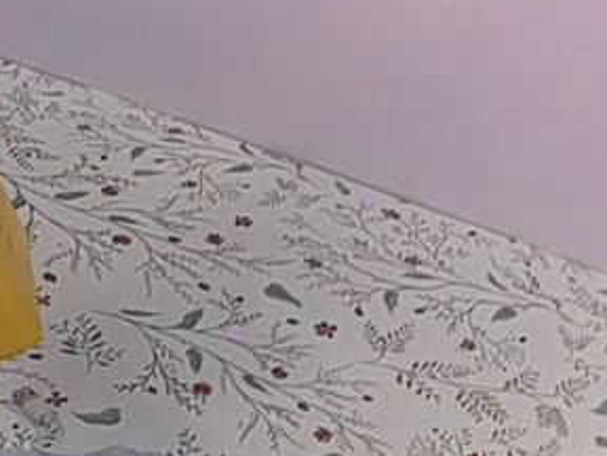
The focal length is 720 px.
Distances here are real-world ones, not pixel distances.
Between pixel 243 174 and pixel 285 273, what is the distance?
159mm

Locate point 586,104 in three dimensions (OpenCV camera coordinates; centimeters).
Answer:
(25.0, -10.3, 59.3)

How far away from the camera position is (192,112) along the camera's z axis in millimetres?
745

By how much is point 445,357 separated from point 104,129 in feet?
1.334

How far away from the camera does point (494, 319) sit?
0.553 meters

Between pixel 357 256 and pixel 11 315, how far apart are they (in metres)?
0.444

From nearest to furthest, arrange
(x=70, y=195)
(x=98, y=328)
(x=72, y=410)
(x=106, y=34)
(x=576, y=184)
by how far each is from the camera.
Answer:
(x=72, y=410) → (x=98, y=328) → (x=70, y=195) → (x=576, y=184) → (x=106, y=34)

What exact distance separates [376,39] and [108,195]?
27.8cm

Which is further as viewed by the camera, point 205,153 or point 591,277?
point 205,153

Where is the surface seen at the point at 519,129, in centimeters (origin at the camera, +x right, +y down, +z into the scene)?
(19.6, -8.5, 62.6)

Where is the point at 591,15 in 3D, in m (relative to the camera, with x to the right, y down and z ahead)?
(0.248, -0.174, 0.560)

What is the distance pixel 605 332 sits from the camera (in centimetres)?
56.5

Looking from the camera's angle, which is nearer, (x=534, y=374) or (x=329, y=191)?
(x=534, y=374)

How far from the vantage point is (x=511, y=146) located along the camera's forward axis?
2.088 feet

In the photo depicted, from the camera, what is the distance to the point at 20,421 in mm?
371

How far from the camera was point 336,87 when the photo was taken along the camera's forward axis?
675mm

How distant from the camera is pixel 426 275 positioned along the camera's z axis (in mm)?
587

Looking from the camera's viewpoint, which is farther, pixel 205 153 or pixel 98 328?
pixel 205 153

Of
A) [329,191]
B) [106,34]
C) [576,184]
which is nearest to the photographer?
[576,184]

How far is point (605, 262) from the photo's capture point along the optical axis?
0.647 meters

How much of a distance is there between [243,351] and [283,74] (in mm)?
319

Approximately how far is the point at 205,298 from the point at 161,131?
0.268m

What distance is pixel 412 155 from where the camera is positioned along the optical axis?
676mm
